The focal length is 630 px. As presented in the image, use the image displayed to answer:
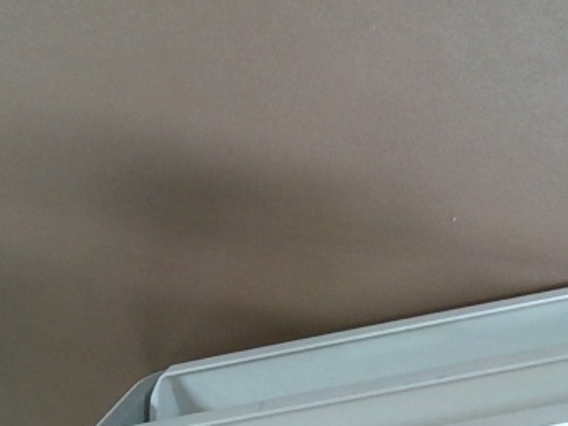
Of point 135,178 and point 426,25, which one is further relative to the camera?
point 135,178

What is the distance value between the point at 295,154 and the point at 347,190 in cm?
3.0

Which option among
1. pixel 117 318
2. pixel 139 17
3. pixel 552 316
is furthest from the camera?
pixel 117 318

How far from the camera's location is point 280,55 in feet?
0.990

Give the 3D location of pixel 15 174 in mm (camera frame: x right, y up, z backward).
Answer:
(-132, 18, -332)

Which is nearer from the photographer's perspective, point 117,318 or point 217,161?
point 217,161

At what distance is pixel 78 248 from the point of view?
33.4 cm

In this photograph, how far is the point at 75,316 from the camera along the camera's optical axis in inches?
13.47

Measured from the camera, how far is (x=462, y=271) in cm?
30.6

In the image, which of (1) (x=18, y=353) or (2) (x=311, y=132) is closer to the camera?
(2) (x=311, y=132)

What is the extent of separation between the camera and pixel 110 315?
0.339 meters

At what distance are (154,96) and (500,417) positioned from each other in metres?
0.221

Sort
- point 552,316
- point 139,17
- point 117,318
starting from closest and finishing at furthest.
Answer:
point 552,316
point 139,17
point 117,318

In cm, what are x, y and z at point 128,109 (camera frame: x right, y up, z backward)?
(-7.3, 4.9, -31.7)

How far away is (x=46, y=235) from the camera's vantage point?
0.336 meters

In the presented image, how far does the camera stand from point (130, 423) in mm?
290

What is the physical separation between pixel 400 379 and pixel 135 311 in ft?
0.516

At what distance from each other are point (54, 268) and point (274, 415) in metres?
0.158

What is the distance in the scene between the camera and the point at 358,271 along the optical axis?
31.4 cm

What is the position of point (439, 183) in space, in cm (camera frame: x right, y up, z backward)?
(7.6, 1.4, -30.1)

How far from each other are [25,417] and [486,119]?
29.5 cm

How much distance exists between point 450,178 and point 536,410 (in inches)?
6.01

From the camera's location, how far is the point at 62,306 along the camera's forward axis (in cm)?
34.2
